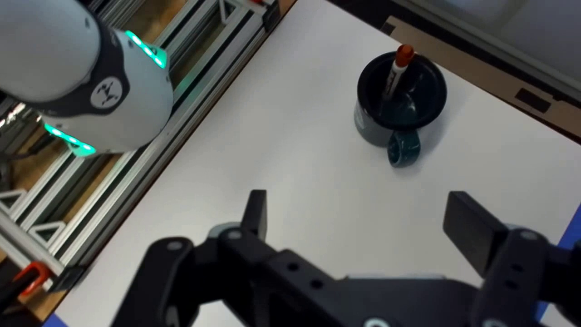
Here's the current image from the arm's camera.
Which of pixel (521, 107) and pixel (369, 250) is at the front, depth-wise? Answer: pixel (369, 250)
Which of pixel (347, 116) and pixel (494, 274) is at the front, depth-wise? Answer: pixel (494, 274)
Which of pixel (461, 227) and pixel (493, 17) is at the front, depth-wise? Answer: pixel (461, 227)
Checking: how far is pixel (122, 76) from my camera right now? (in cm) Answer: 37
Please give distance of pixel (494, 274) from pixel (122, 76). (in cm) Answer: 39
